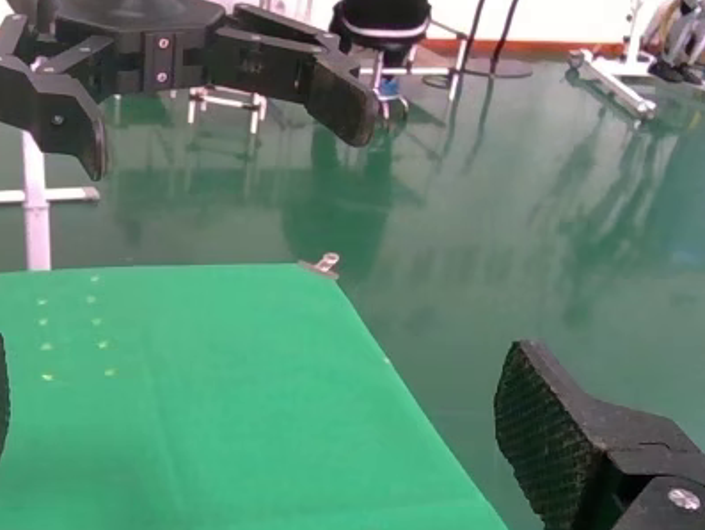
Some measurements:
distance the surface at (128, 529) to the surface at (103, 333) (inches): 16
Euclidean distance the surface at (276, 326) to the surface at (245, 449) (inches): 11
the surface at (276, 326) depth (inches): 47
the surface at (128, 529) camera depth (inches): 32
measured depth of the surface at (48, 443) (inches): 36
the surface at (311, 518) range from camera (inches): 34
